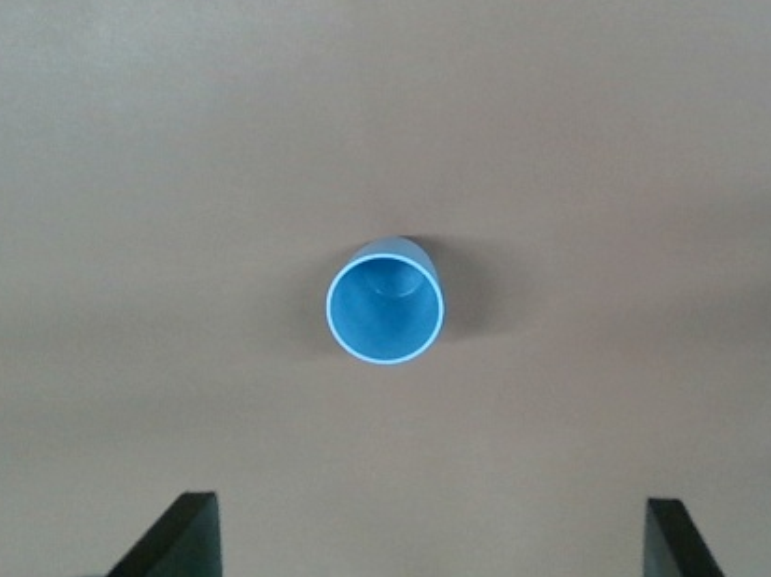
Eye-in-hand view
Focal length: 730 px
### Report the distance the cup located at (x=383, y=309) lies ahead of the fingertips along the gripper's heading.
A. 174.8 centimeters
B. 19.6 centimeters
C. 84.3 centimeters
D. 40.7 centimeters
D

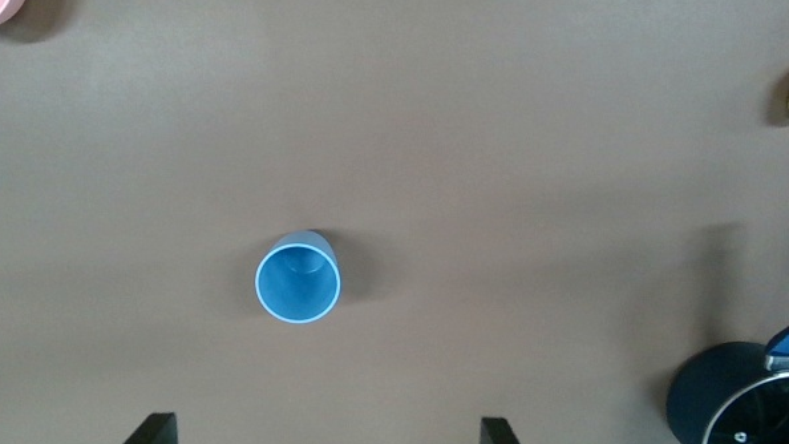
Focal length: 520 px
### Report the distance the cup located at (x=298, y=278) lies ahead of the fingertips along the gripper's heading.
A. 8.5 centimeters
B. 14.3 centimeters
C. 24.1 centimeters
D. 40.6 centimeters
D

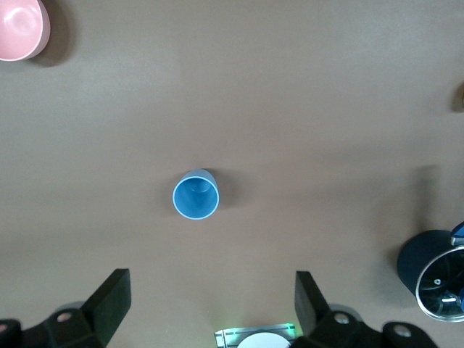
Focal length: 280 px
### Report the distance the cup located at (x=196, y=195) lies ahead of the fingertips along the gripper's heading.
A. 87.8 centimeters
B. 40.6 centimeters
B

